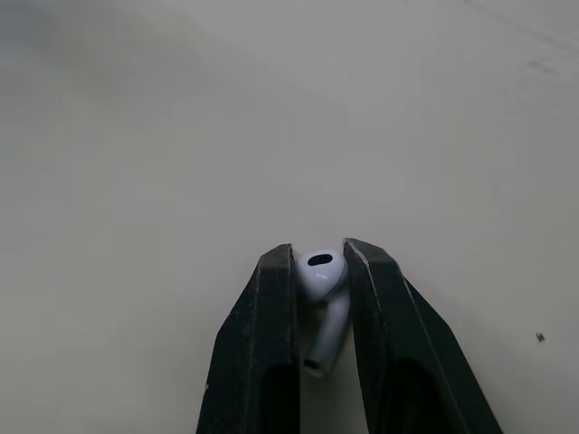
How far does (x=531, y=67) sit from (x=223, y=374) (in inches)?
7.55

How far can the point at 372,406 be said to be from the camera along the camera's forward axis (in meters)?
0.068

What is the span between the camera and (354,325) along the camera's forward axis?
0.082 meters

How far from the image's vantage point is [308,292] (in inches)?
3.42

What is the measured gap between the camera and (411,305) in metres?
0.066

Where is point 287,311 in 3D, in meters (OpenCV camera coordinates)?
(0.000, 0.017, 0.065)

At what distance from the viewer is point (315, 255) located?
92 millimetres

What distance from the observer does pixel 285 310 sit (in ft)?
0.216

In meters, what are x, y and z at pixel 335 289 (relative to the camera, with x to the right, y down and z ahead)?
(0.011, 0.018, 0.088)

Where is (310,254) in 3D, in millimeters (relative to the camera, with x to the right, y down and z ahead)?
(6, 9, 92)

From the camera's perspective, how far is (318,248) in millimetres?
102

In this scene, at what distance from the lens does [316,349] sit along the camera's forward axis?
0.083 metres

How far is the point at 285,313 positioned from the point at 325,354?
24 mm

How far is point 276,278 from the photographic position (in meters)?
0.074

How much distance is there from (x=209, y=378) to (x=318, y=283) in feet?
0.119
